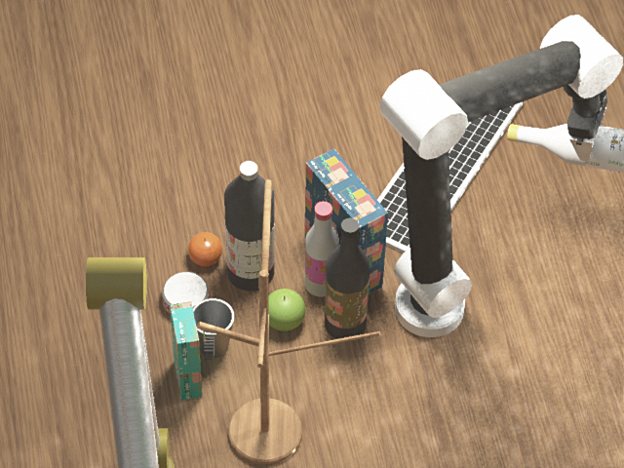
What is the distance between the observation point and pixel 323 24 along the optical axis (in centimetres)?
404.6

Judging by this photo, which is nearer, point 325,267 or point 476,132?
point 325,267

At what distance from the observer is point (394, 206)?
3.758m

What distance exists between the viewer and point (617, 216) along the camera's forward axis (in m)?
3.772

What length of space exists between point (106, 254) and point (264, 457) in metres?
0.528

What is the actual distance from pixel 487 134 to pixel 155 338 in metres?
0.776

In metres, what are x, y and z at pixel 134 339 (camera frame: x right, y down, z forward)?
(-0.244, 0.145, 2.738)

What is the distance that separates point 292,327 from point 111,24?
0.835m

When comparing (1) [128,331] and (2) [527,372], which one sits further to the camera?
(2) [527,372]

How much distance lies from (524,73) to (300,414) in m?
0.736

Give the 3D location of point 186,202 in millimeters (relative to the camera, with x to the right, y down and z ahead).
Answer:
(-237, -60, 3778)

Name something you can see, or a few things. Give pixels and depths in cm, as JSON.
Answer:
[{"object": "cup", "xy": [215, 317], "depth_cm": 356.7}]

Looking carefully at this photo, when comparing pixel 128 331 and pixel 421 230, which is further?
pixel 421 230

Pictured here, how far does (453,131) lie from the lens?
10.241ft

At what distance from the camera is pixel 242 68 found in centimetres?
397.4

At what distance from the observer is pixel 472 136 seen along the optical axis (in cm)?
386.4

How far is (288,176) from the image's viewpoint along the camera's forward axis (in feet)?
12.522

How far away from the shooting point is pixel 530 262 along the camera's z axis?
3.707 metres
